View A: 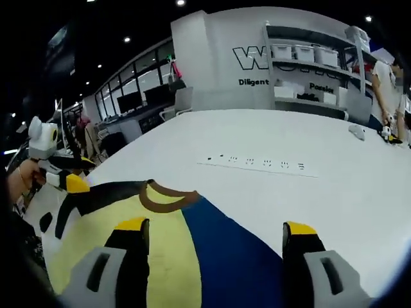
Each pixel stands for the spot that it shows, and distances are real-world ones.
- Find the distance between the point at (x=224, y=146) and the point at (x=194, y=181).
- ~16 cm.
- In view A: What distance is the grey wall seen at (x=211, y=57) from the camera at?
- ~183 cm.
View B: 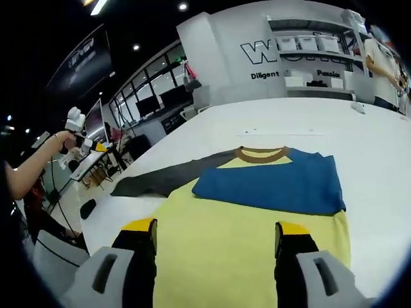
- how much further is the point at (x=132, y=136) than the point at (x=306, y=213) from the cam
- ~242 cm.
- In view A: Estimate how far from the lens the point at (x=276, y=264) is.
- ~11 cm.
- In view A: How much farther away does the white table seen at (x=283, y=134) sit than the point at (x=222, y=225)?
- ~24 cm.
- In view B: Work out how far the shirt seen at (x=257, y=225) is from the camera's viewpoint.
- ~18 cm.
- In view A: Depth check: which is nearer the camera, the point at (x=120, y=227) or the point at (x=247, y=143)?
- The point at (x=120, y=227).
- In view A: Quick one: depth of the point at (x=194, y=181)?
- ~28 cm.
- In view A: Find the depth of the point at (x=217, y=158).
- ~35 cm.
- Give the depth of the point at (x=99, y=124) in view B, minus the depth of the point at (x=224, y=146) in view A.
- 8 cm.
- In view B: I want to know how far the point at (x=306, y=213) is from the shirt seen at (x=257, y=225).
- ~8 cm.
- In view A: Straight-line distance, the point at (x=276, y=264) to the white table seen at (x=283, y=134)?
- ~41 cm.
